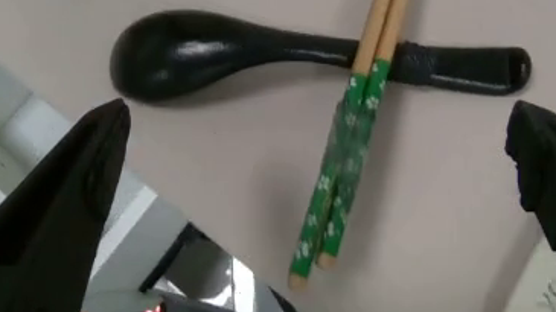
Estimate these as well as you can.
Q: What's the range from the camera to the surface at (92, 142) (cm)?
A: 9.9 centimeters
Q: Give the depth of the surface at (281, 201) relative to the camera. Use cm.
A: 19.6 centimeters
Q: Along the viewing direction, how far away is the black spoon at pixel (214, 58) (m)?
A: 0.187 meters
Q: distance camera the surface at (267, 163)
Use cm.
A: 20.1 centimeters
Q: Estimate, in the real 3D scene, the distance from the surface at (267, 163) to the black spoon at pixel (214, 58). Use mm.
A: 47 millimeters
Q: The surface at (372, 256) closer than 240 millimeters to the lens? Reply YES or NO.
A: YES
